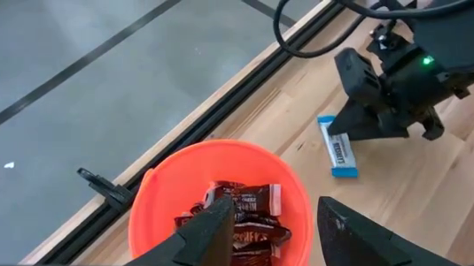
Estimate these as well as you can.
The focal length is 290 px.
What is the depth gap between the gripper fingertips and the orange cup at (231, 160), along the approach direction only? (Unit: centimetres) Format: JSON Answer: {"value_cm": 16.4}
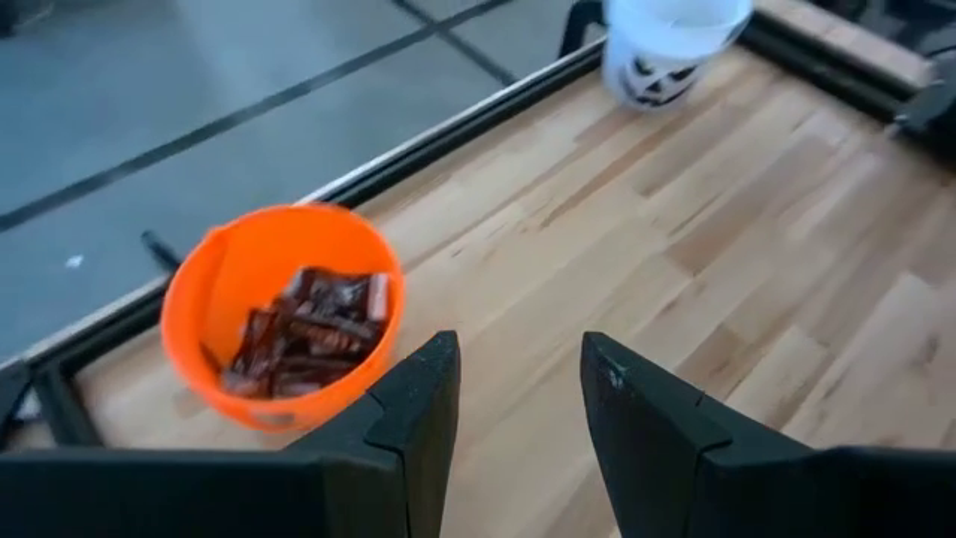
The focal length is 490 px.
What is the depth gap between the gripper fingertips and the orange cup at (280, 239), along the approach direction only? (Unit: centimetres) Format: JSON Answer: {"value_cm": 24.5}
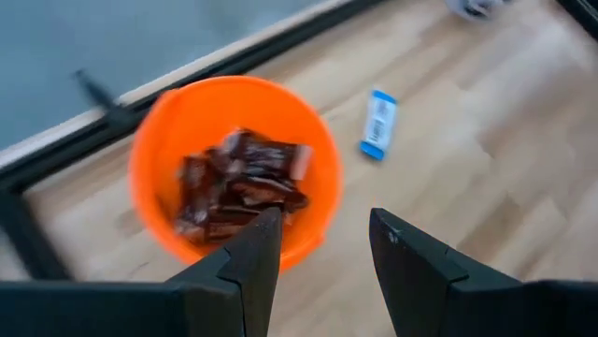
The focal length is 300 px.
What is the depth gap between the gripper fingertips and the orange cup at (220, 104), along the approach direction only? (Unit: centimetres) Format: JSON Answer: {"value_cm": 16.1}
